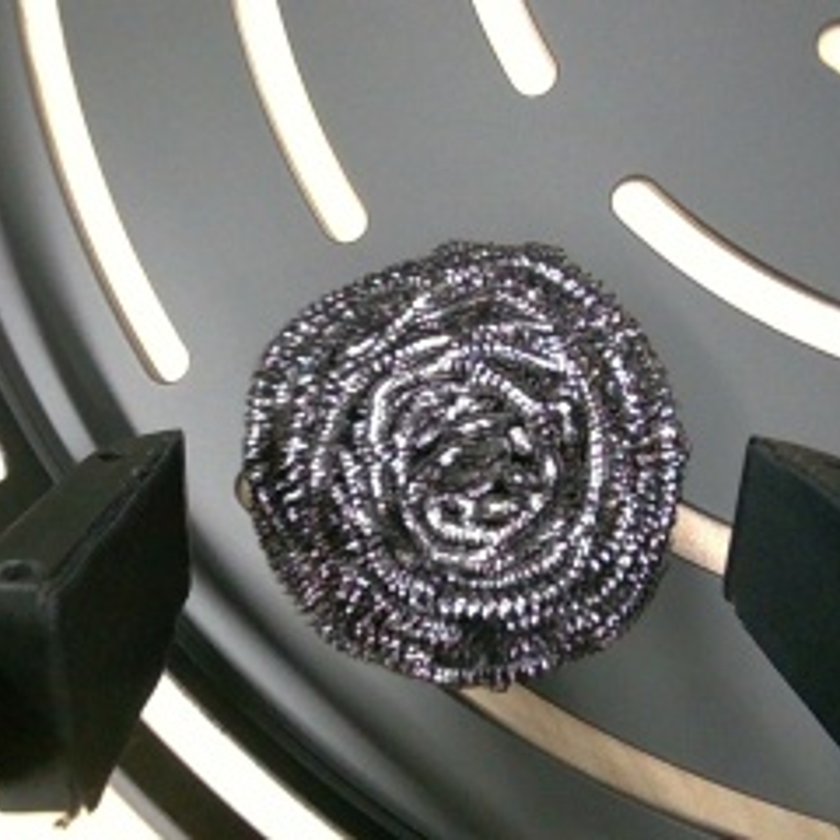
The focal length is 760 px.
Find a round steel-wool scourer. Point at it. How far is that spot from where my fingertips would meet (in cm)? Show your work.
Where the fingertips would meet: at (444, 464), depth ≈ 11.2 cm
Round steel-wool scourer: at (470, 453), depth ≈ 9.3 cm
Forward = object depth - fingertip depth = 9.3 - 11.2 = -1.9 cm
Right of the fingertips ≈ 0.2 cm
Down from the fingertips ≈ -0.2 cm
Straight-line distance = √(forward² + right² + down²) = √((-1.9)² + 0.2² + (-0.2)²) = 1.9 cm
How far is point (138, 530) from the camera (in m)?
0.081
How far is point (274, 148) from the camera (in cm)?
13.7
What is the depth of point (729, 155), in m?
0.127
